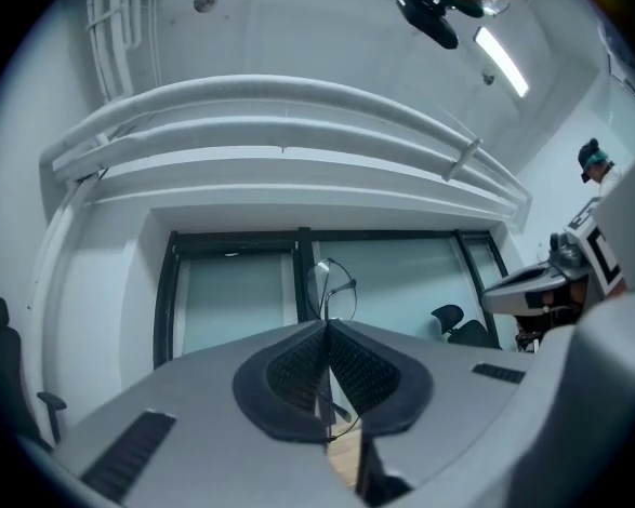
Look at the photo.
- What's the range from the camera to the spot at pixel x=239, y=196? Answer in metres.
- 0.788 metres.
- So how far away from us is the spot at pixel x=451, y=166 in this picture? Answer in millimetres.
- 866 millimetres.
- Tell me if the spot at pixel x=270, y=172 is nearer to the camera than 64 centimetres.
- No.
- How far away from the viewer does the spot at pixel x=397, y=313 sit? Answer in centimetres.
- 101.2 centimetres.
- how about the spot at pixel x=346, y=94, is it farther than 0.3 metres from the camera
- Yes.
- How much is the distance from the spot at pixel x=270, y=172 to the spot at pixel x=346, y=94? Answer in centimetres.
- 55.6 centimetres.
